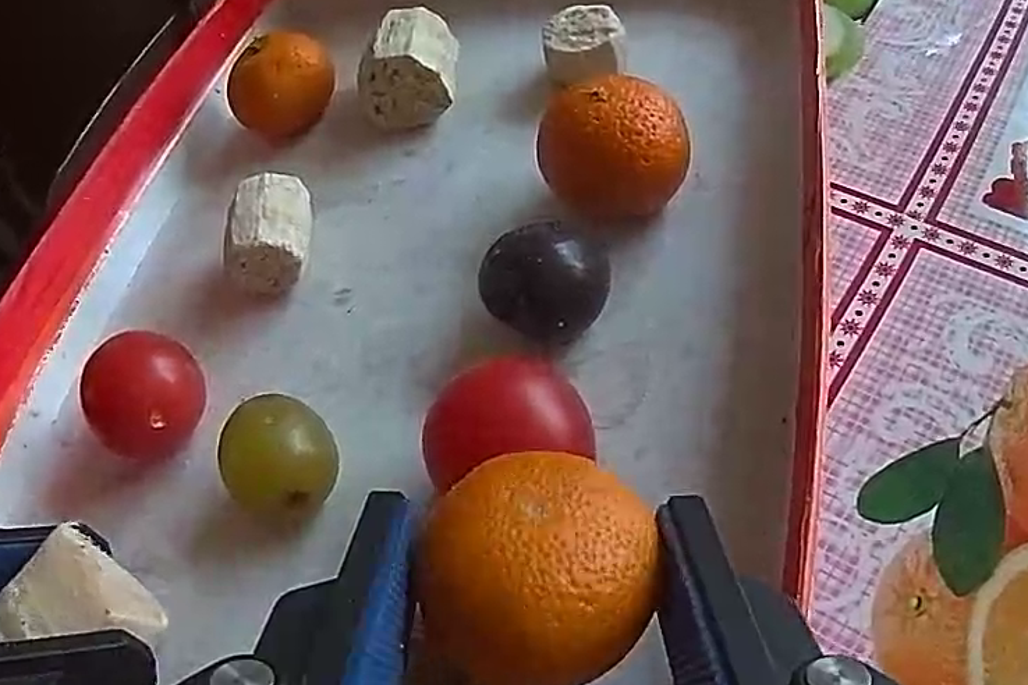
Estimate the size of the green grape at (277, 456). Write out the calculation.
Real size ~ 2.5 cm
Edge pixels: (277, 394), (277, 514)
Size in the image = 514 - 394 = 120 px
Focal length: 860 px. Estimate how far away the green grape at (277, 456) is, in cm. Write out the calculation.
Distance from the camera = focal length * real size / size in the image = 860 * 2.5 / 120 = 17.9 cm
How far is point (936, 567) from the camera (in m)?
0.140
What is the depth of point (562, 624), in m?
0.101
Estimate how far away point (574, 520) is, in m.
0.108
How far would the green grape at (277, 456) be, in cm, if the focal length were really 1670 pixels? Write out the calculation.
Distance from the camera = focal length * real size / size in the image = 1670 * 2.5 / 120 = 34.8 cm
